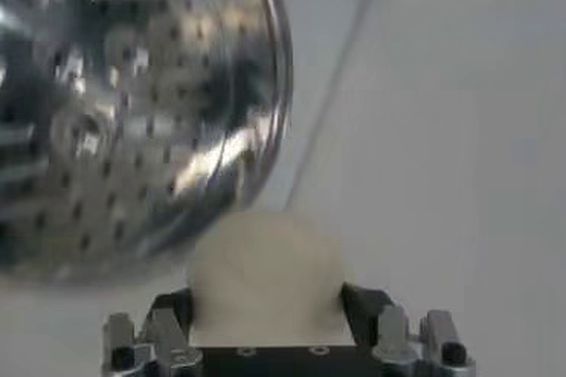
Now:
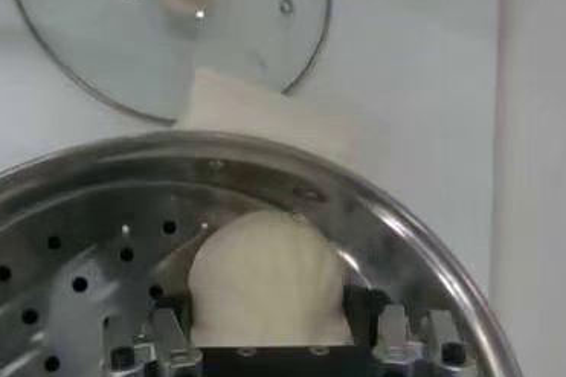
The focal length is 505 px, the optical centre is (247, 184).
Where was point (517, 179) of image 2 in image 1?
[341, 93]
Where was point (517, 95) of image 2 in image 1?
[358, 42]
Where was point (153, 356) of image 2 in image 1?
on the gripper
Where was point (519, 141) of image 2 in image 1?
[349, 70]
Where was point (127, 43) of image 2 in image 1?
out of view
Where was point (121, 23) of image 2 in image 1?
out of view
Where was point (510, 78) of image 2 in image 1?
[356, 31]
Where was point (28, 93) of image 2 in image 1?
out of view
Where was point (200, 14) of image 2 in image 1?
out of view
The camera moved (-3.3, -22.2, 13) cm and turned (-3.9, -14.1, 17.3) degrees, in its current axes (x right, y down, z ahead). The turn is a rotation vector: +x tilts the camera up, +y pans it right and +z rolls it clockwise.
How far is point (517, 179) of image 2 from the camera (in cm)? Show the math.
Match in image 1: (341, 93)
Lens distortion: small
With the camera's turn undone = (341, 93) rotated by (3.9, 14.1, -17.3) degrees = (438, 3)
Disparity in y = 3 - 179 = -176 px
Pixels from centre = 3 - 184 = -181 px
Depth = (focal length * move down - pixels from centre * move ahead) / disparity = (505 * (-22.2) - (-181) * 13) / (-176) = (-11211 - (-2353)) / (-176) = -8858 / (-176) = 50.3 cm
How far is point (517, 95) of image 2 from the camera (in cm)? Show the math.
Match in image 1: (358, 42)
Lens distortion: small
With the camera's turn undone = (358, 42) rotated by (3.9, 14.1, -17.3) degrees = (441, -58)
Disparity in y = -58 - 95 = -153 px
Pixels from centre = -58 - 184 = -242 px
Depth = (focal length * move down - pixels from centre * move ahead) / disparity = (505 * (-22.2) - (-242) * 13) / (-153) = (-11211 - (-3146)) / (-153) = -8065 / (-153) = 52.7 cm
